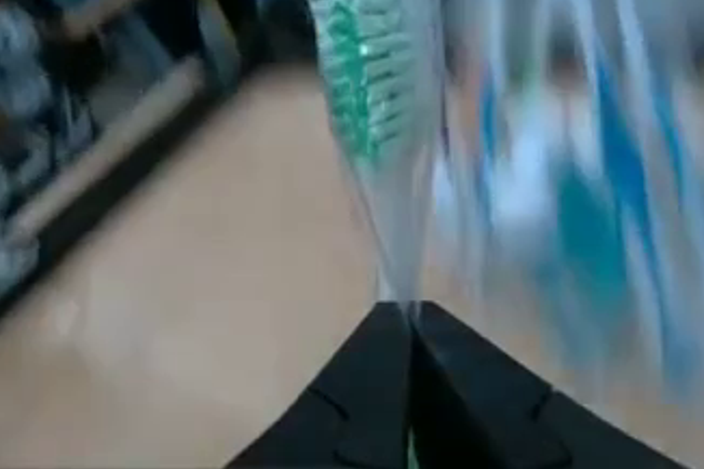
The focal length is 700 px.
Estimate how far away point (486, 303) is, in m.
0.350
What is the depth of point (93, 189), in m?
0.698
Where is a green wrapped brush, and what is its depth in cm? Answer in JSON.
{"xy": [368, 55], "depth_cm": 10.5}
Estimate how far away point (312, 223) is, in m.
0.486
